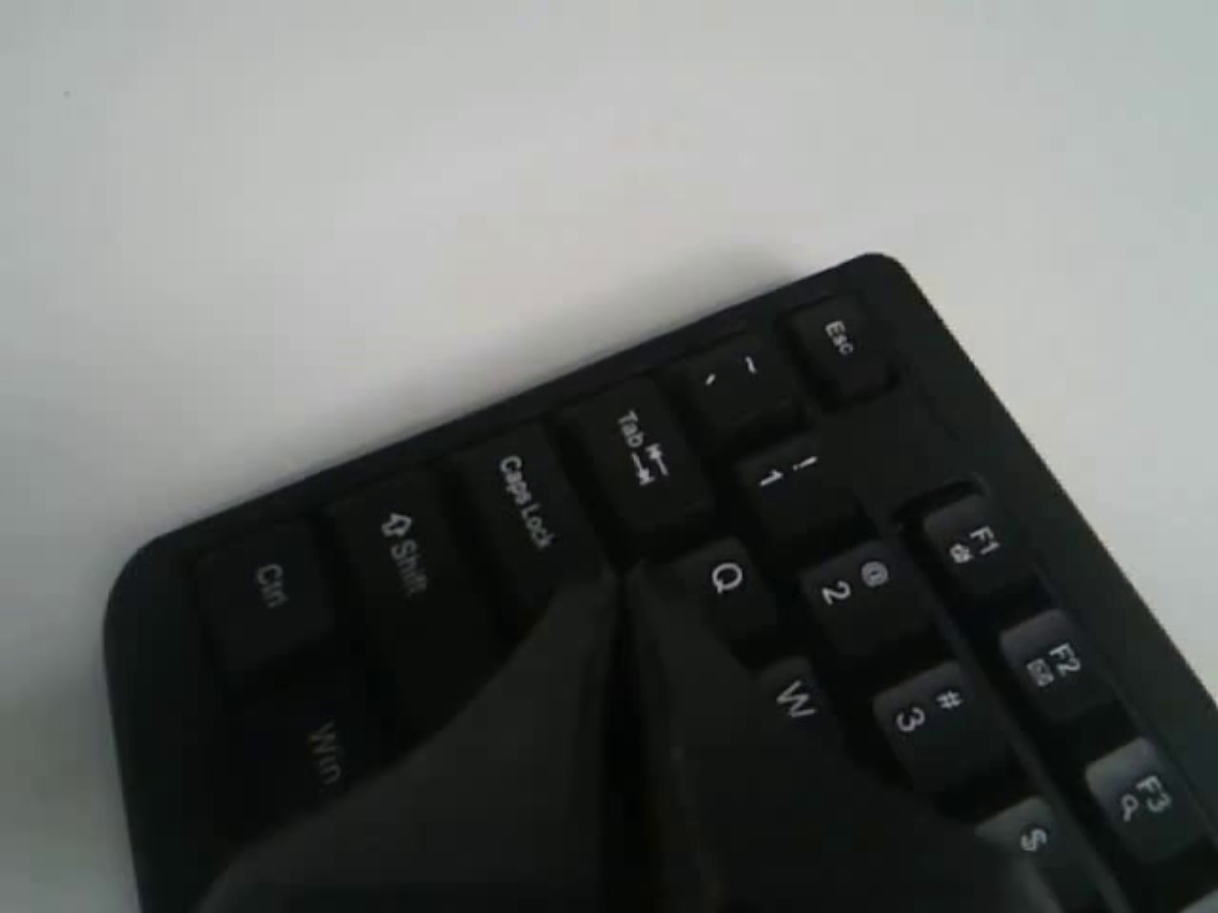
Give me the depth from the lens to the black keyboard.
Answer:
139 millimeters.
